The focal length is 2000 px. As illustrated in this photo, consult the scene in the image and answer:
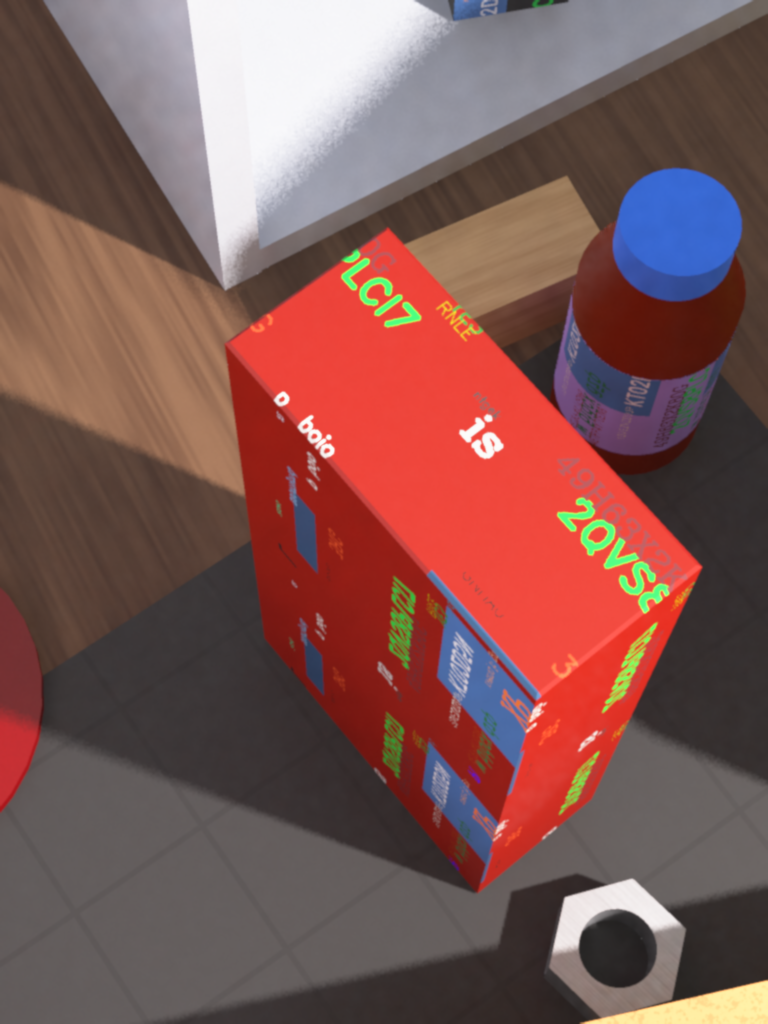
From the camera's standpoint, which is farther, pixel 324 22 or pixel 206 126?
pixel 324 22

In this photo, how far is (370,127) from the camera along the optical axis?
608 millimetres

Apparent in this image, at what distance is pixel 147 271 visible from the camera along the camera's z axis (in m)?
0.603

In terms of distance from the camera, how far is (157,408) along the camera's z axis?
58.7cm

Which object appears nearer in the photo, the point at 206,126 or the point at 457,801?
the point at 457,801

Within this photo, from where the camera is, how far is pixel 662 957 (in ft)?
1.682

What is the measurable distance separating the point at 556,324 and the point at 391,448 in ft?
0.756

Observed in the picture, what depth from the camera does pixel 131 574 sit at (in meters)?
0.568

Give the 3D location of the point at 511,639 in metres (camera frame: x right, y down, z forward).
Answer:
(0.023, 0.023, 0.365)

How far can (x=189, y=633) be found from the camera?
1.840 ft

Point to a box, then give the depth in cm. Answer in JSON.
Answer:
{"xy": [444, 555], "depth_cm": 37.0}

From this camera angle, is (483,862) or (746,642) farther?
(746,642)

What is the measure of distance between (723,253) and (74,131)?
232mm

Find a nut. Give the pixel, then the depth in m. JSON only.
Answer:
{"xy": [633, 914], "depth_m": 0.519}

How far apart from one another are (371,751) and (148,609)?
0.079 m

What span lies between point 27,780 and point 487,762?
170mm

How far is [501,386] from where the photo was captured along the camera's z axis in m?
0.383

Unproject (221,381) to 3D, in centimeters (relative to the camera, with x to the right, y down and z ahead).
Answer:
(-4.8, -3.9, 59.0)

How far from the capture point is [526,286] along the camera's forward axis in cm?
57.1
